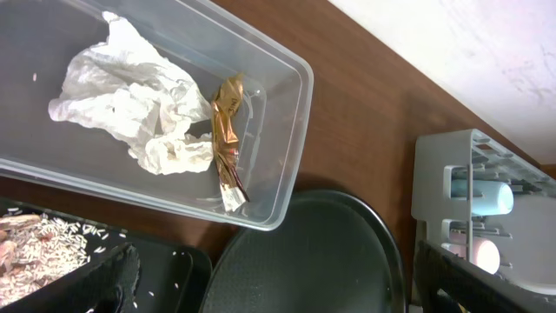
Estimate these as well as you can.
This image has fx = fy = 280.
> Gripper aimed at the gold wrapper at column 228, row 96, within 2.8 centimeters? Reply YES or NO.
NO
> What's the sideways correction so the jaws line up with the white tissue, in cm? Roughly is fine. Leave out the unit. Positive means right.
-14
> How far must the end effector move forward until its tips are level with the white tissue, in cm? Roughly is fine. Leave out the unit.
19
